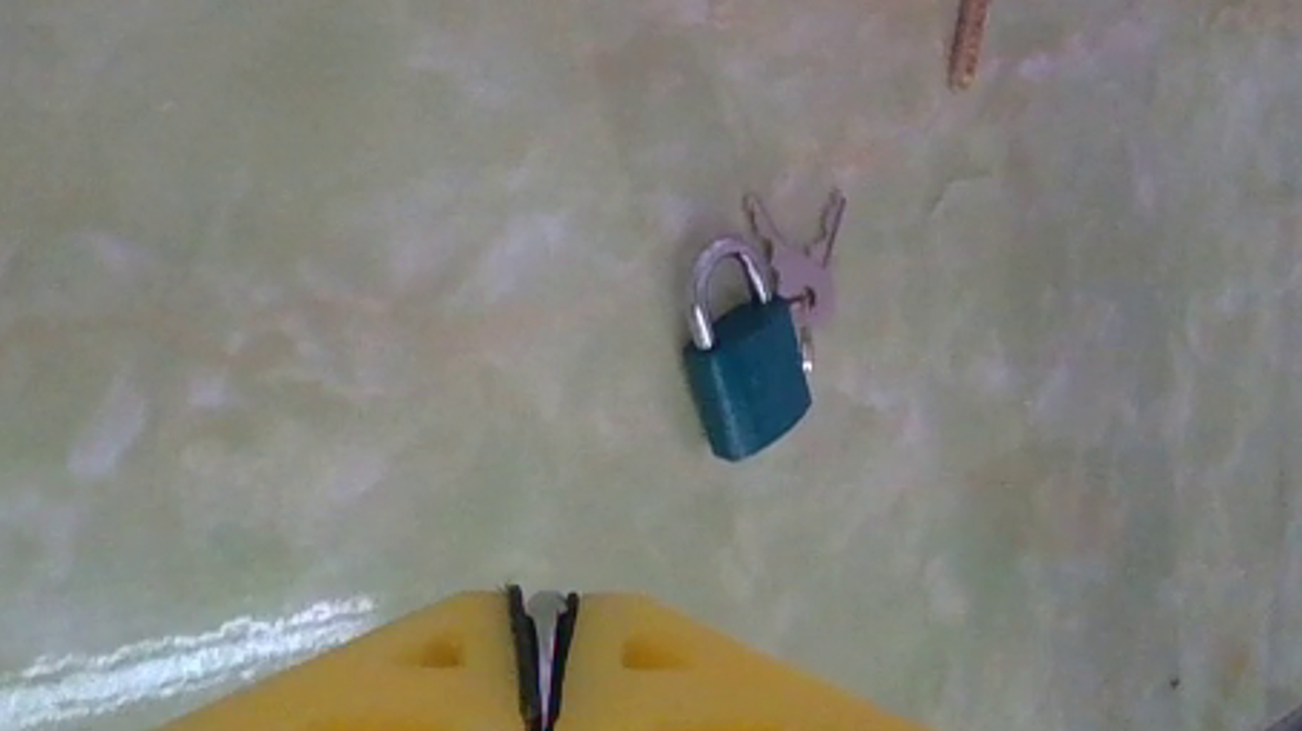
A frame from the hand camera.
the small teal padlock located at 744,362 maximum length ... 4.1 cm
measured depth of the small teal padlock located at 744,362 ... 21.7 cm
